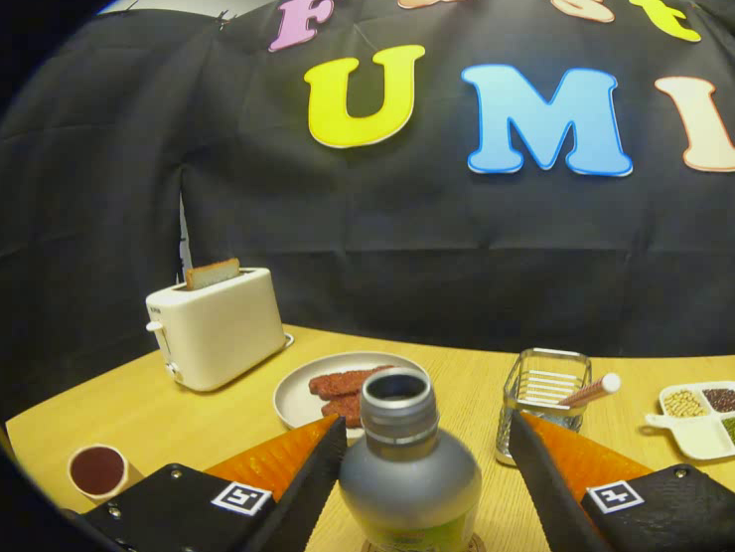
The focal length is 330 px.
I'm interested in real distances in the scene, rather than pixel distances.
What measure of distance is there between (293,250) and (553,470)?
28.30 inches

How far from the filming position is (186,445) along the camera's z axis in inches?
11.63

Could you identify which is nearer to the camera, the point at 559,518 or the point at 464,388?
the point at 559,518

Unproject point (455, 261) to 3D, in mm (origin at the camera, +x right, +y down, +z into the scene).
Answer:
(156, -32, 568)

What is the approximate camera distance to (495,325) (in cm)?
55.2

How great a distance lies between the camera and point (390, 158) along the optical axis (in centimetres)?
59.6

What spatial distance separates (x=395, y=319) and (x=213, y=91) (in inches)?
40.31

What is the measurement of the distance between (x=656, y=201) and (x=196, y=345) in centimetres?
77.0

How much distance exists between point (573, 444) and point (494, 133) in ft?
1.85

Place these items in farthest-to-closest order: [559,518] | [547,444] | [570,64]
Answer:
[570,64]
[547,444]
[559,518]

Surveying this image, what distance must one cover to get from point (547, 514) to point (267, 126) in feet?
2.99

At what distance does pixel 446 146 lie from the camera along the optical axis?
1.775ft

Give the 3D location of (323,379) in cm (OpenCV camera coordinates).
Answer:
(-6.1, 15.0, 39.9)

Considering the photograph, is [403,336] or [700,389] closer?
[700,389]

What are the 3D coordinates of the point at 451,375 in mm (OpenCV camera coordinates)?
(106, 149, 396)

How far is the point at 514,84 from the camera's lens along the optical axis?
0.45 metres

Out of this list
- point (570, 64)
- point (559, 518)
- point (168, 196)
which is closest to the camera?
point (559, 518)

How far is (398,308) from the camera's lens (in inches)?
25.20

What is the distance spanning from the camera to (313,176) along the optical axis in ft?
2.25

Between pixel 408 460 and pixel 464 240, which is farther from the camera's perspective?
pixel 464 240

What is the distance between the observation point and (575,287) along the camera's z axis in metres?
0.47

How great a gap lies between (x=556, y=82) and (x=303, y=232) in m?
0.63

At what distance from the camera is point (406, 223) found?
0.60m
